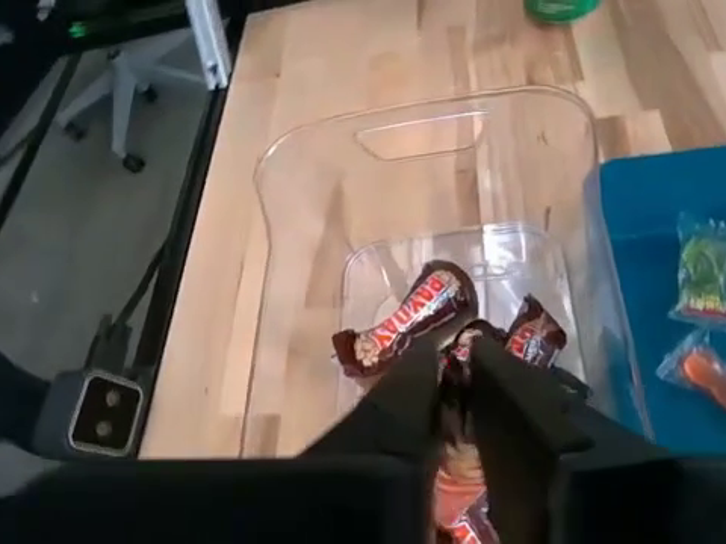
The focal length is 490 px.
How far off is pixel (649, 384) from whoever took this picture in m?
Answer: The depth at pixel (649, 384) is 0.247m.
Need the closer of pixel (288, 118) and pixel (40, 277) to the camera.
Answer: Between pixel (288, 118) and pixel (40, 277), the one more in the foreground is pixel (288, 118).
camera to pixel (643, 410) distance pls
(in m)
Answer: The picture puts pixel (643, 410) at a depth of 0.188m.
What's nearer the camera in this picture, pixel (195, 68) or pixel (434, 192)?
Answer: Of pixel (195, 68) and pixel (434, 192), the one in front from the camera's view is pixel (434, 192).
